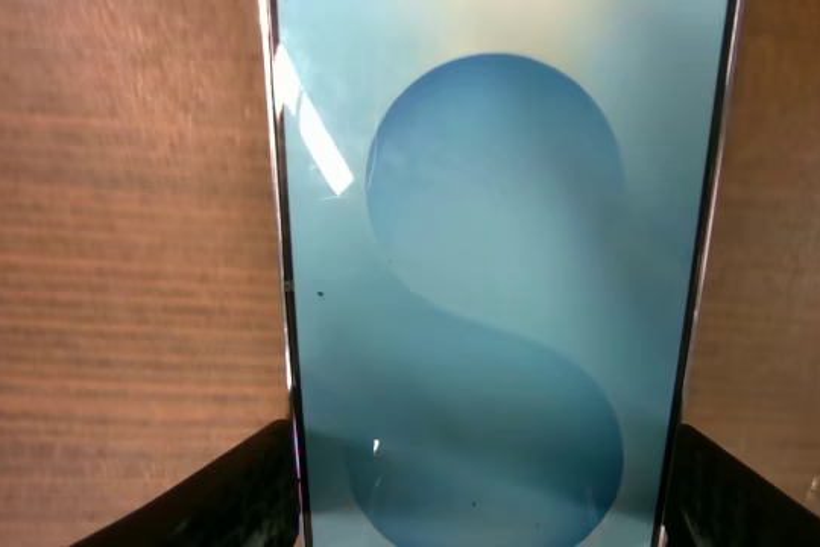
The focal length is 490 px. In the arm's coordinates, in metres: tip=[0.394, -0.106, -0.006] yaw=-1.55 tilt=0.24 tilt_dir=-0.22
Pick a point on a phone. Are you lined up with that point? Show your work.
Phone: pixel (494, 126)
Spot straight below the gripper: (478, 449)
Offset right in the image ≈ 0.002 m
Offset up in the image ≈ 0.060 m
Image right, in the arm's axes = (cos(yaw), sin(yaw)) = (cos(-1.55), sin(-1.55)) = (0.021, -1.000)
Image up, in the arm's axes = (-sin(yaw), cos(yaw)) = (1.000, 0.021)
Move = offset right × image right + offset up × image up = 0.002 × (0.021, -1.000) + 0.060 × (1.000, 0.021) = (0.060, -0.001) m
New position = tip + move = (0.394, -0.106) + (0.060, -0.001) = (0.454, -0.107) m
Length of the move = √(0.060² + (-0.001)²) = 0.060 m
Lined up (within 0.02 m)? 0.060 ≥ 0.02, so no
